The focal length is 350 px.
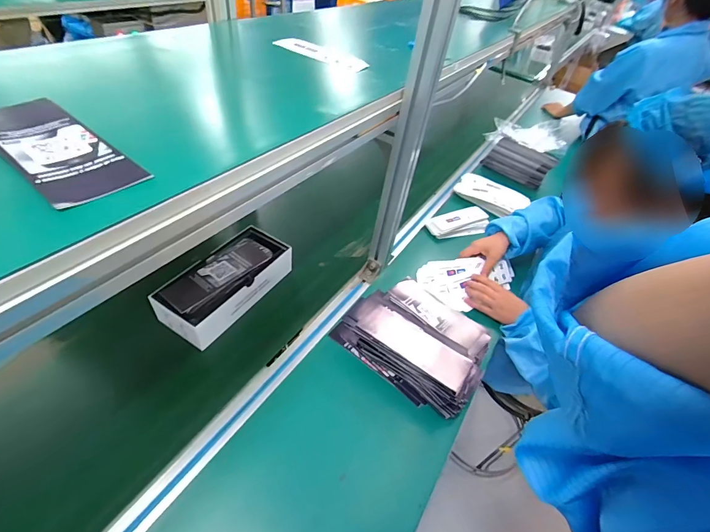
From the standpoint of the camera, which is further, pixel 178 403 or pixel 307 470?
pixel 178 403

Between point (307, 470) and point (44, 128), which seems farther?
point (307, 470)

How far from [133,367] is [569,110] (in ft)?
6.23

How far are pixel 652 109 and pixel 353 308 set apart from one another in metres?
0.57

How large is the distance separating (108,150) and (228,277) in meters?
0.38

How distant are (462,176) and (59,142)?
1.09 metres

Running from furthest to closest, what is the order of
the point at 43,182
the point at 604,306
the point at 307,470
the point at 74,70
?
the point at 74,70 → the point at 307,470 → the point at 43,182 → the point at 604,306

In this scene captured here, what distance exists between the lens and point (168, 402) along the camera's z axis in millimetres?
640

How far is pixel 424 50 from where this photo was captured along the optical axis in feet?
1.68

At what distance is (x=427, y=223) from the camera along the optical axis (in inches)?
39.80

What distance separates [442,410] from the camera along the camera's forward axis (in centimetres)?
62.0

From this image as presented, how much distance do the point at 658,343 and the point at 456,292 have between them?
2.267 ft

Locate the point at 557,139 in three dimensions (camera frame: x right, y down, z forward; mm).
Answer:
(884, -553, 1513)

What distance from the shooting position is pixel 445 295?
80.6cm

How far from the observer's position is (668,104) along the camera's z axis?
490 mm

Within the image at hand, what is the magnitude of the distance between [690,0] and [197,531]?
1.90 metres

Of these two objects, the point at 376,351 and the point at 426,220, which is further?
the point at 426,220

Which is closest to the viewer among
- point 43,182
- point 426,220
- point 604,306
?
point 604,306

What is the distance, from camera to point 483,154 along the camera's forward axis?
1.29m

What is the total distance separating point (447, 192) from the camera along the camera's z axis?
1134mm

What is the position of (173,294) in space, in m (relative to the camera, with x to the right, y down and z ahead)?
(-0.326, 0.052, 0.643)

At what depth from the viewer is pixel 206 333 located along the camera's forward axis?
0.63 metres

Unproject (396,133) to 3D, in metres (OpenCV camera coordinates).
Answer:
(0.075, -0.234, 0.618)
